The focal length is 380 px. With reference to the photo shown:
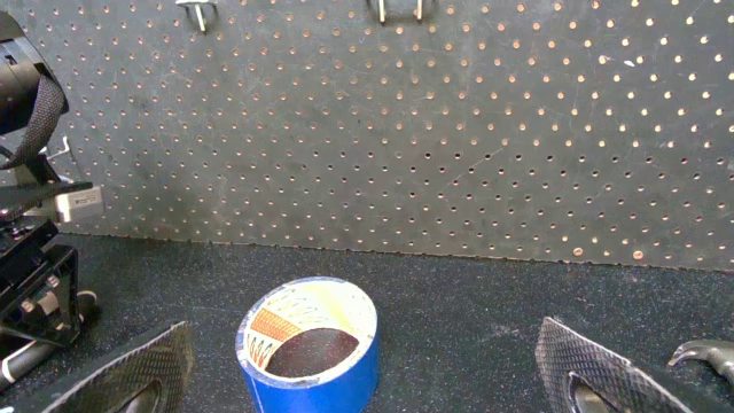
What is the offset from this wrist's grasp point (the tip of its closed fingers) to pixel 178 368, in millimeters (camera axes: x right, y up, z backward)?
(-45, -8, 9)

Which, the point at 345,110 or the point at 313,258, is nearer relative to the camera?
the point at 345,110

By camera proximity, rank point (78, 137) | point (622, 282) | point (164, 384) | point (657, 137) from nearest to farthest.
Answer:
point (164, 384) → point (657, 137) → point (622, 282) → point (78, 137)

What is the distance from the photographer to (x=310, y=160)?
358 millimetres

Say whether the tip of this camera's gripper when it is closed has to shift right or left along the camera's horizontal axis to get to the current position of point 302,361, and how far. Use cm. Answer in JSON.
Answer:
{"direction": "left", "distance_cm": 4.7}

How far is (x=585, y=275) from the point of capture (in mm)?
342

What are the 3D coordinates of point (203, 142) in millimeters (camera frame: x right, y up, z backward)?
(-159, 66, -369)

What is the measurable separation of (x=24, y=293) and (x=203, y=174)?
173 millimetres

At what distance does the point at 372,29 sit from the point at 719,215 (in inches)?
12.92

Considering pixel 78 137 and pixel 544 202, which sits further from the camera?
pixel 78 137

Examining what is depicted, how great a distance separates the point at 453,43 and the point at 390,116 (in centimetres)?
7.6

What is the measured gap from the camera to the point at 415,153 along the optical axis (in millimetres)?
336

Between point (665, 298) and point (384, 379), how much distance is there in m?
0.247

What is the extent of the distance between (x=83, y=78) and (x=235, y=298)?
26.1 cm

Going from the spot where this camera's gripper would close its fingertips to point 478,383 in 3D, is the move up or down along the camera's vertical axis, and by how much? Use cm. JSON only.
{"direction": "down", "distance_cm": 8.8}

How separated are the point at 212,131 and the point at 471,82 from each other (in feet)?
0.797

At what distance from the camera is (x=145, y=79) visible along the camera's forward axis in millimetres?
352

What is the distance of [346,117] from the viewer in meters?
0.334

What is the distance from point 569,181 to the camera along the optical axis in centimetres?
32.3

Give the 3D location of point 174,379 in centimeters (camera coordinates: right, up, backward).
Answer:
(-4.5, -4.0, -8.8)

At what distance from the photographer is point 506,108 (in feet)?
1.004

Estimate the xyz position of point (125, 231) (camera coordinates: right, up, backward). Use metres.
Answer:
(-0.278, -0.024, -0.434)

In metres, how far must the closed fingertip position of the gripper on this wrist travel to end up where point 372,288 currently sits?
0.246

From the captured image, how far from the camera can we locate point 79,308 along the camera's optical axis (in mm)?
327

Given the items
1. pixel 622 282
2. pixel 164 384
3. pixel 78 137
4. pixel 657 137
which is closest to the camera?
pixel 164 384

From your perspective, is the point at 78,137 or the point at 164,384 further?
the point at 78,137

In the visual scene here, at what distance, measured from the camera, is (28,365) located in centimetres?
27.7
